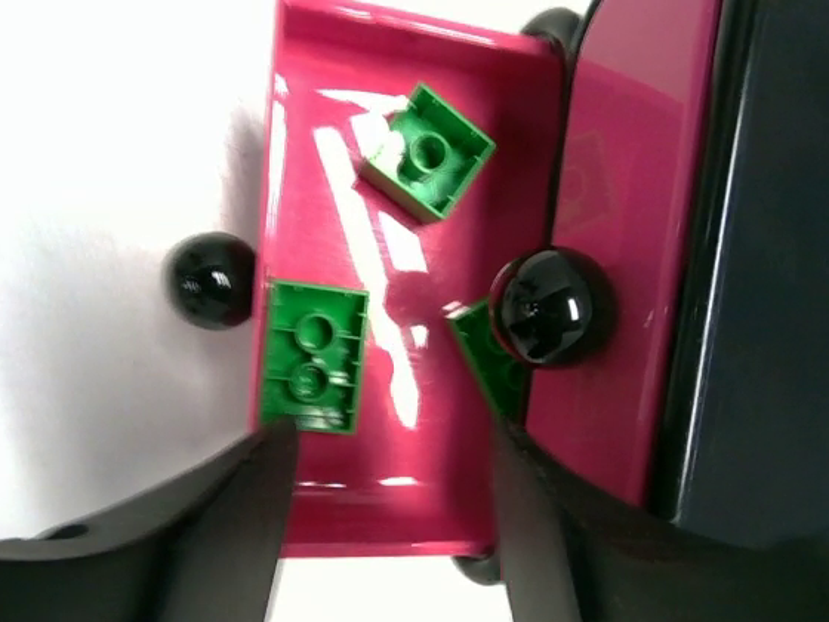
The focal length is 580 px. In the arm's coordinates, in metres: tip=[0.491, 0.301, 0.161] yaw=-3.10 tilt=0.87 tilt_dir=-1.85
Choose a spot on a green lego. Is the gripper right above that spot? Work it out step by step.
Green lego: pixel (317, 325)
Going straight down, the gripper lands at: (350, 403)
Offset right in the picture ≈ -0.011 m
Offset up in the picture ≈ 0.026 m
Picture right, in the arm's axes = (cos(yaw), sin(yaw)) = (cos(-3.10), sin(-3.10)) = (-0.999, -0.042)
Picture up, in the arm's axes = (-sin(yaw), cos(yaw)) = (0.042, -0.999)
Move = offset right · picture right + offset up · picture up = -0.011 · (-0.999, -0.042) + 0.026 · (0.042, -0.999) = (0.012, -0.026) m
Goal = tip + move = (0.491, 0.301) + (0.012, -0.026) = (0.503, 0.275) m
Length of the move = √(0.012² + (-0.026)²) = 0.029 m
Lined up (within 0.02 m)? 0.029 ≥ 0.02, so no
